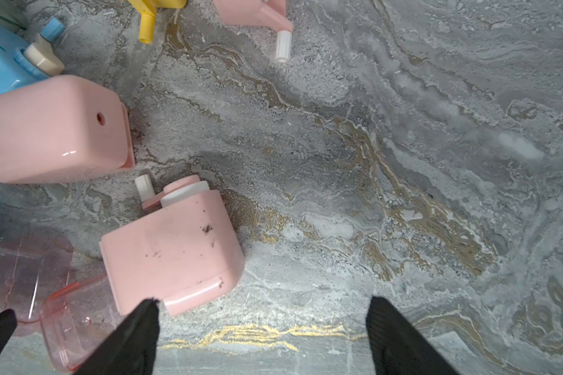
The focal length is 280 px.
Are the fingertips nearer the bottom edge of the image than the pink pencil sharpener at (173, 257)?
Yes.
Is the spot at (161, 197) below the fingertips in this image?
No.
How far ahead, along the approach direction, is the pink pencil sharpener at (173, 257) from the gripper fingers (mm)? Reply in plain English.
The forward offset of the pink pencil sharpener at (173, 257) from the gripper's fingertips along the tool axis is 69 millimetres.
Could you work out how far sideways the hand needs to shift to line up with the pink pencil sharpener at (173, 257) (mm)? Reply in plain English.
The lateral move that lines the hand up with the pink pencil sharpener at (173, 257) is 60 millimetres left.
